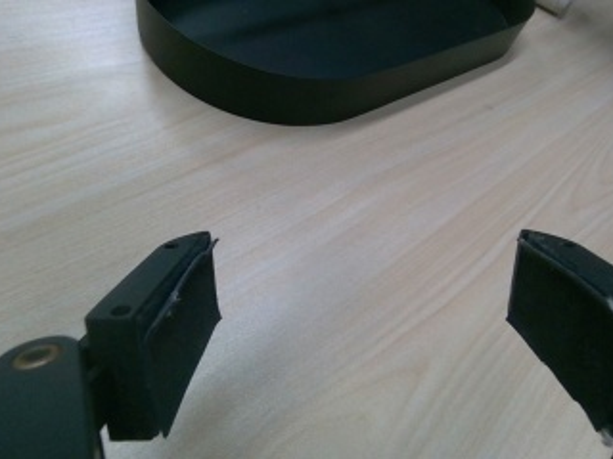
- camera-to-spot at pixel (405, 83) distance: 22.9cm
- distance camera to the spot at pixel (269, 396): 13.7cm
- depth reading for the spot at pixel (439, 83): 26.0cm
